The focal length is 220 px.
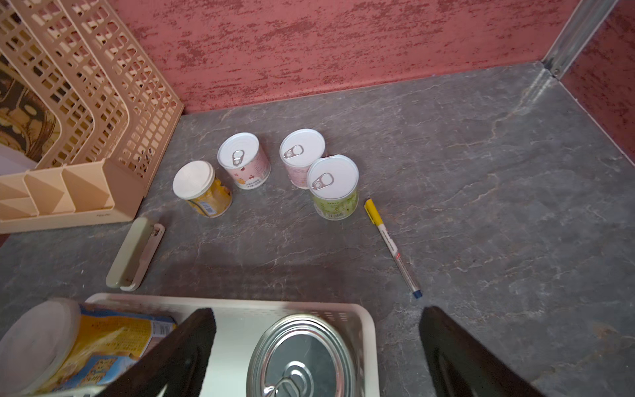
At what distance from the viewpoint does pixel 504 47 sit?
466mm

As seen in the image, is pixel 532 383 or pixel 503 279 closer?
pixel 532 383

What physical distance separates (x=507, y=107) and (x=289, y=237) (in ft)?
1.478

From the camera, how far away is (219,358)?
0.937 feet

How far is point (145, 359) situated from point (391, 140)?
0.426 metres

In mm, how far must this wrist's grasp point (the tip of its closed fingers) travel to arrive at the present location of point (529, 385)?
67

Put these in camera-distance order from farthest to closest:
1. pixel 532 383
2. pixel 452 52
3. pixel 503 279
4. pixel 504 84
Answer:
pixel 452 52
pixel 504 84
pixel 503 279
pixel 532 383

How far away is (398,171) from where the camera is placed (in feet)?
1.250

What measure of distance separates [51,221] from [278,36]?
1.809 feet

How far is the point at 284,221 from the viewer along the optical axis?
0.371 meters

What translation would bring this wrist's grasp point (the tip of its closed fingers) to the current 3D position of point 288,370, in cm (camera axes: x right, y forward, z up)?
(-2.1, 8.3, -8.0)

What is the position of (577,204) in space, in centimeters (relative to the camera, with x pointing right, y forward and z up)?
(36.2, 30.5, -1.3)

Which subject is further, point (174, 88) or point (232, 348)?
point (174, 88)

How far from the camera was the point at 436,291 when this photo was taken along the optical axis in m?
0.283

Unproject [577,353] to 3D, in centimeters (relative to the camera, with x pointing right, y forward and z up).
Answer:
(27.7, 23.3, -15.5)

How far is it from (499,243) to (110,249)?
0.625 m

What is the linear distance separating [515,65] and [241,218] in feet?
2.010

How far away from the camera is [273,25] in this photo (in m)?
0.440

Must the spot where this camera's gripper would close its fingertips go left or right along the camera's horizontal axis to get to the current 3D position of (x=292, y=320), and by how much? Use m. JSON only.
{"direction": "left", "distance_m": 0.019}

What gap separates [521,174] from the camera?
1.116ft

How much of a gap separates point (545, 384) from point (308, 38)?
1.925 ft

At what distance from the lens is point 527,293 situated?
266 mm

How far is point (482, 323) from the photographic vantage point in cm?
25.9

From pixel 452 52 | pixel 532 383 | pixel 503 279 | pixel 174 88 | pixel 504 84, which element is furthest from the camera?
pixel 174 88

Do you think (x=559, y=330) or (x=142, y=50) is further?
(x=142, y=50)

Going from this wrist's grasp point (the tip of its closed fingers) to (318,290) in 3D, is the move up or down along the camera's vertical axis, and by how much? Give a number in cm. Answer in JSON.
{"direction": "down", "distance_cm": 7.3}

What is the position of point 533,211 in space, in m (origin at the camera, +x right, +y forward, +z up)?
(0.307, 0.310, -0.023)
